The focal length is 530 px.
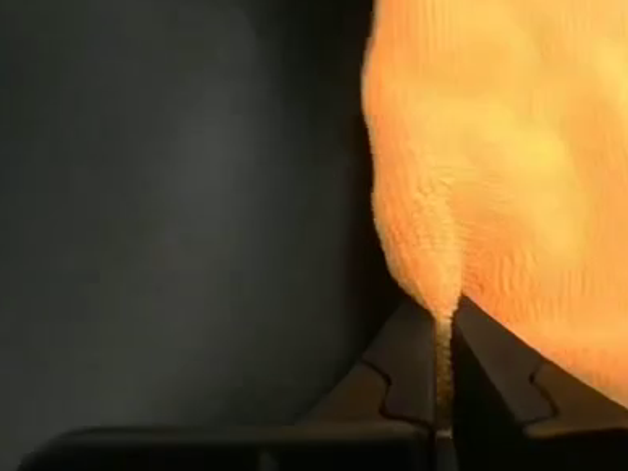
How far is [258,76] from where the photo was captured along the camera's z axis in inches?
5.75

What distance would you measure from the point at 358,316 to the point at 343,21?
9.2cm

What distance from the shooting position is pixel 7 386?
0.342 ft

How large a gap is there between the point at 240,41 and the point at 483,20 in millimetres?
71

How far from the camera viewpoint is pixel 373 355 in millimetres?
77

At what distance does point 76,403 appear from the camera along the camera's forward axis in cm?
10.5

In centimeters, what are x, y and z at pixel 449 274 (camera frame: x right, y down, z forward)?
(3.0, 0.9, 11.3)

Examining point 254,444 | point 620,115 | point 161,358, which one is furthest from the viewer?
point 620,115

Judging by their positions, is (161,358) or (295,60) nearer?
(161,358)

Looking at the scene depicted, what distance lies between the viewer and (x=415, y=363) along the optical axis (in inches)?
2.86

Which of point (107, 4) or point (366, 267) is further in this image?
point (107, 4)

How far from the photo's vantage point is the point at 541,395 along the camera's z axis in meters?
0.061

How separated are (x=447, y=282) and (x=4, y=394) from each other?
0.087 metres

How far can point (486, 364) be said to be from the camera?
0.232 ft

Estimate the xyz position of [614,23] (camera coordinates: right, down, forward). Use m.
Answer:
(0.101, -0.072, 0.162)

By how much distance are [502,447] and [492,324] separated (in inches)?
1.06

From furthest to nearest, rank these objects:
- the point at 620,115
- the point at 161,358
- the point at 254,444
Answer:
the point at 620,115
the point at 161,358
the point at 254,444

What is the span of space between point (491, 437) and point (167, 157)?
3.83 inches

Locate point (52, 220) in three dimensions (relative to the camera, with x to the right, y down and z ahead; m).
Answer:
(-0.054, -0.003, 0.119)

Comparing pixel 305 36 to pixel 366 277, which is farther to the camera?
pixel 305 36

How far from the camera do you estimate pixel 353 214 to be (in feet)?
0.435

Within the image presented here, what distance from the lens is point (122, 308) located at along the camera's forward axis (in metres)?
0.114

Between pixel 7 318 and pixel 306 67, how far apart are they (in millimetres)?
94
